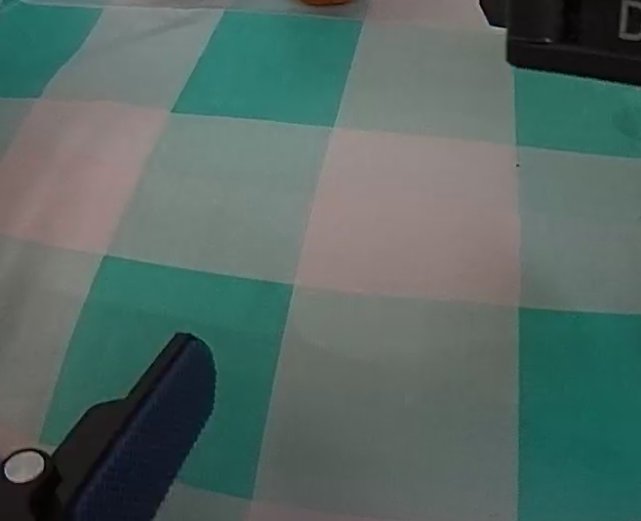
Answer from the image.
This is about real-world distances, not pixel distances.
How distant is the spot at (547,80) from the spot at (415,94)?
48 mm
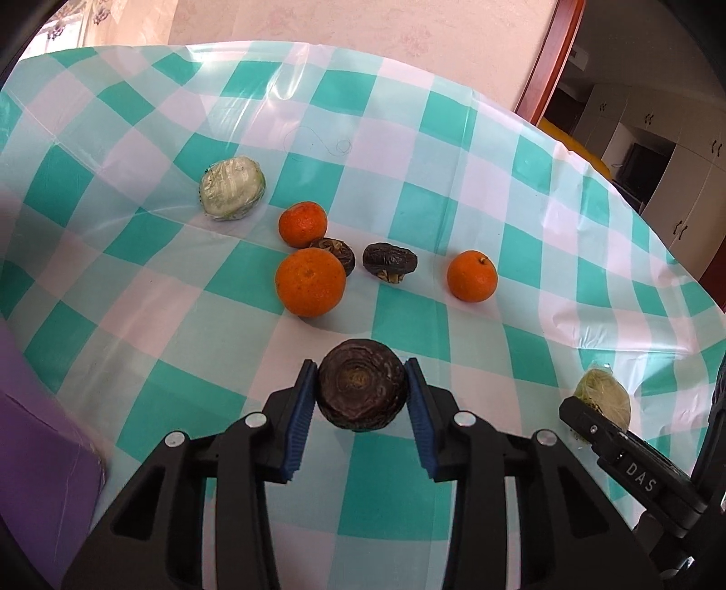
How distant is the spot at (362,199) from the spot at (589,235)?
283 mm
